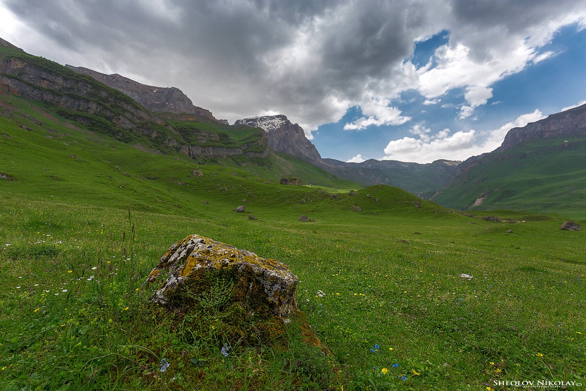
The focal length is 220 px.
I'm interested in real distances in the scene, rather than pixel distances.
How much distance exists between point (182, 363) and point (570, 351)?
11904mm

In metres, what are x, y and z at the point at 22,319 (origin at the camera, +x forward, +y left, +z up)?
(5.07, 6.15, -2.82)

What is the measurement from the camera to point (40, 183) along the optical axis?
46.3m

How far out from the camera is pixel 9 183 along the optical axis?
1661 inches

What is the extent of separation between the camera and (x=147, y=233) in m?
17.4

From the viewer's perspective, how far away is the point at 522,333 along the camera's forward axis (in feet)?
27.2

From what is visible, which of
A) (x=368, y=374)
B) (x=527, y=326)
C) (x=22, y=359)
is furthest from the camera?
(x=527, y=326)

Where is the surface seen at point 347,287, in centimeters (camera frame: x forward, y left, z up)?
(1223, -298, -502)

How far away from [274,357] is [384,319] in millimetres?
5845

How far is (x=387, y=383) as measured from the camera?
505 centimetres

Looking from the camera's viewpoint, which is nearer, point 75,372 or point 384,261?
point 75,372

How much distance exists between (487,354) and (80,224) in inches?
974

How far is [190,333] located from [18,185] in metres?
60.9

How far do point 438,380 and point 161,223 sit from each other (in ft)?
80.0

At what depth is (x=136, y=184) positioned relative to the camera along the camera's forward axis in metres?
77.2

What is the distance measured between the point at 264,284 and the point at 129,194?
65083mm

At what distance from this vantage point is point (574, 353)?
24.0 feet

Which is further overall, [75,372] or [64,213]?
[64,213]

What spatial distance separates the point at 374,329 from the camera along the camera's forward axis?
8.14 metres

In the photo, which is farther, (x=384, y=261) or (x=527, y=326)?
(x=384, y=261)

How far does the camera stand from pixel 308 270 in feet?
46.9

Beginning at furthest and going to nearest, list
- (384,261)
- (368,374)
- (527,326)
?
(384,261) > (527,326) > (368,374)

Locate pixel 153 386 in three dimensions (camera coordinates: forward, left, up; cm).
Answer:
(391, 244, -335)
